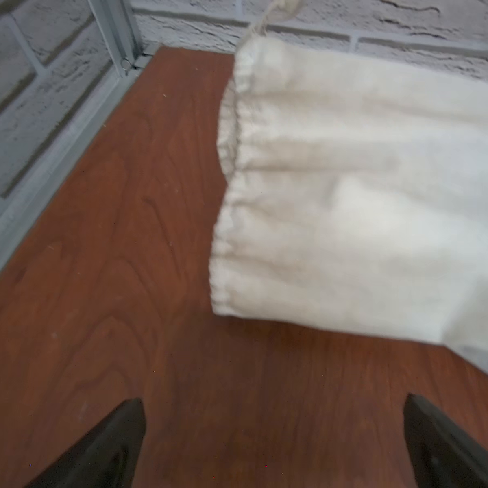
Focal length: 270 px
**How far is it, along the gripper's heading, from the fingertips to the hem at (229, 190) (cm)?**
Approx. 9.3 cm.

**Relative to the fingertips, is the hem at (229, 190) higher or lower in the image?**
Higher.

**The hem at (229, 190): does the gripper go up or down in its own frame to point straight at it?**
Up.

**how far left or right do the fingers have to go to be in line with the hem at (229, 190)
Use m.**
Left 0.027 m.

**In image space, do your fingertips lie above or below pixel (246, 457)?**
Above.

